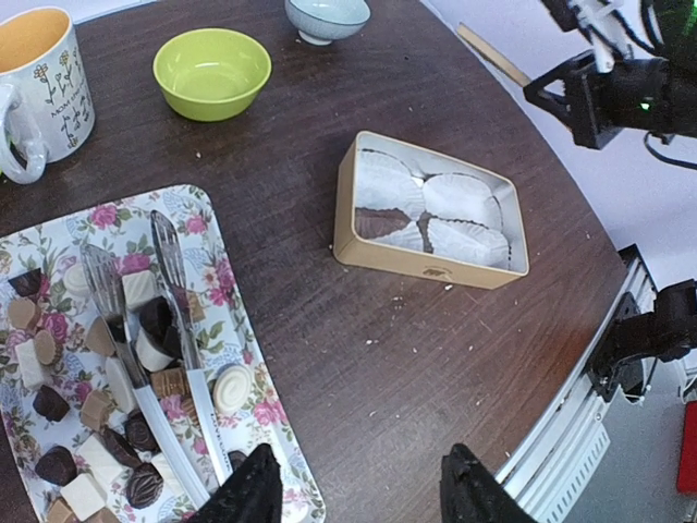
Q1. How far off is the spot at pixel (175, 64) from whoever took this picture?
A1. ~295 mm

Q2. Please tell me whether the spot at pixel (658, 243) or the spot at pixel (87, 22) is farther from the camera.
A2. The spot at pixel (658, 243)

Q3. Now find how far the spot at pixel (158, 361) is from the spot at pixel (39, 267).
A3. ~138 mm

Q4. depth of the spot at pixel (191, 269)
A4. ~271 mm

